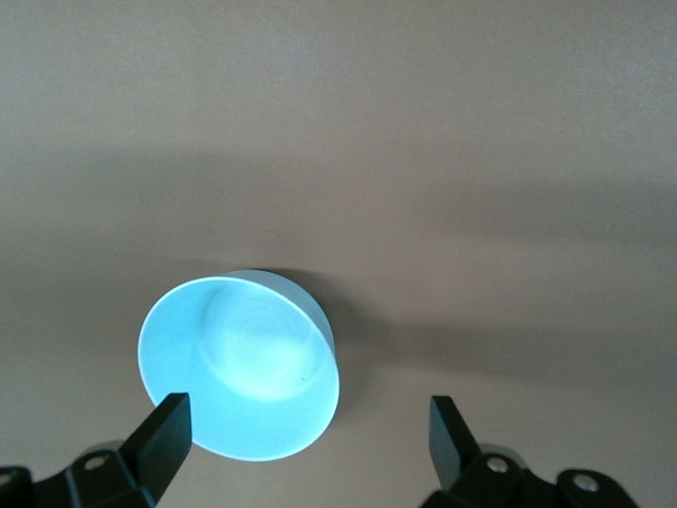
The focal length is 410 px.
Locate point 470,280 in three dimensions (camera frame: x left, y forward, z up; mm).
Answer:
(-75, 236, -15)

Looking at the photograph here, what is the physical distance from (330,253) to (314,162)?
54 mm

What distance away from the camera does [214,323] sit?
10.63 inches

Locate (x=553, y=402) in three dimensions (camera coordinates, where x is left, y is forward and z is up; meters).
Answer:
(-0.131, 0.251, -0.091)

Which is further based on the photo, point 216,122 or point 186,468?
point 186,468

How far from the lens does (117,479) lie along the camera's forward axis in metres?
0.099

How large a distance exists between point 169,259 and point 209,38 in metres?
0.134

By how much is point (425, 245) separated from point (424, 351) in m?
0.069

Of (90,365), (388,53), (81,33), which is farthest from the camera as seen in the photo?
(90,365)

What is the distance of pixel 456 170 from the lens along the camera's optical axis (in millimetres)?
219

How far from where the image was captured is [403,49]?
206mm

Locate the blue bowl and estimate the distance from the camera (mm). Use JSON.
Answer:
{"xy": [241, 365], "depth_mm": 278}

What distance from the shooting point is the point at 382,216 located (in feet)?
0.765

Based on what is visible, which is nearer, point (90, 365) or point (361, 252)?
point (361, 252)

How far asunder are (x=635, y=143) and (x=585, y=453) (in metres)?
0.191

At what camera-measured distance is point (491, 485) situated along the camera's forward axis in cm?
9.7

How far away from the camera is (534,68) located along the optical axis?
0.653ft

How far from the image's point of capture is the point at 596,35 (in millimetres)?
191
